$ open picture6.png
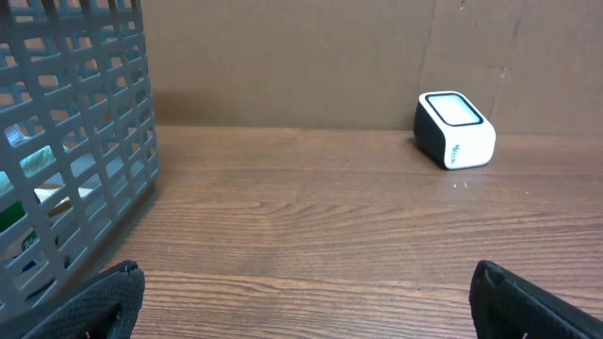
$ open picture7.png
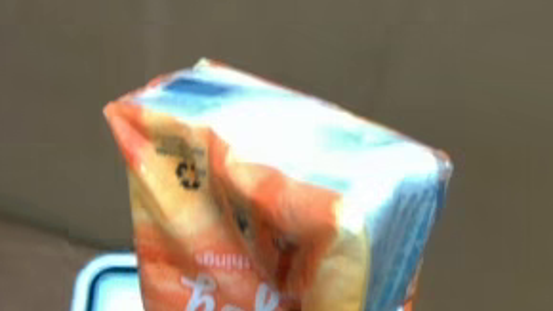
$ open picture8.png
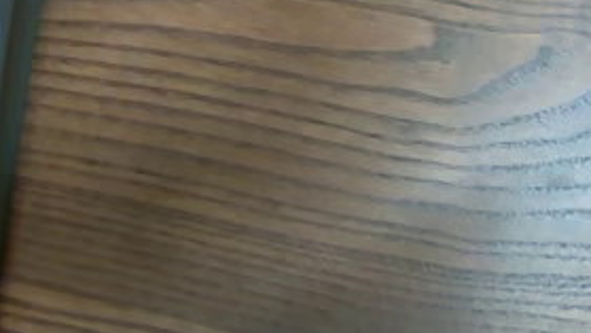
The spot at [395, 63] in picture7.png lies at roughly 0.325 m from the camera.
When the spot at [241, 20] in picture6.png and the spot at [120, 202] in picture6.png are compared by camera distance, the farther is the spot at [241, 20] in picture6.png.
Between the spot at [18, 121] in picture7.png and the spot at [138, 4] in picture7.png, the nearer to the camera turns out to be the spot at [138, 4] in picture7.png.
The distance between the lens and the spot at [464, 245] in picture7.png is 0.410 m.
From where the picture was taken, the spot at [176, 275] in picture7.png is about 0.113 m away.
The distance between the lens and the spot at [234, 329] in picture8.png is 0.251 m.
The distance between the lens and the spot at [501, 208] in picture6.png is 0.392 m.
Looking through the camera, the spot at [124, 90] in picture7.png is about 0.408 m away.
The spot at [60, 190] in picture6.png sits 0.231 m from the camera.
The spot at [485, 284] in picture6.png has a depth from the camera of 0.081 m.
